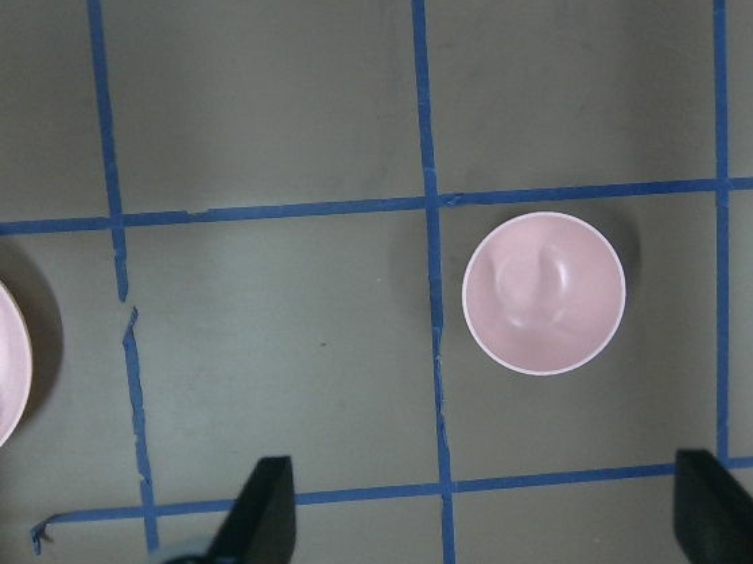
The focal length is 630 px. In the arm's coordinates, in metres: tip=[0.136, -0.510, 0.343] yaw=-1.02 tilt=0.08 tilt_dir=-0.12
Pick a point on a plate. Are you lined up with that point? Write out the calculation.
Plate: pixel (543, 294)
Where the gripper would land: (430, 299)
Offset right in the picture ~ 0.091 m
Offset up in the picture ~ 0.001 m
Picture right, in the arm's axes = (cos(yaw), sin(yaw)) = (cos(-1.02), sin(-1.02)) = (0.523, -0.852)
Picture up, in the arm's axes = (-sin(yaw), cos(yaw)) = (0.852, 0.523)
Move = offset right * picture right + offset up * picture up = 0.091 * (0.523, -0.852) + 0.001 * (0.852, 0.523) = (0.048, -0.077) m
New position = tip + move = (0.136, -0.510) + (0.048, -0.077) = (0.184, -0.587) m
Length of the move = sqrt(0.048**2 + (-0.077)**2) = 0.091 m
Lined up (within 0.02 m)? 0.091 >= 0.02, so no
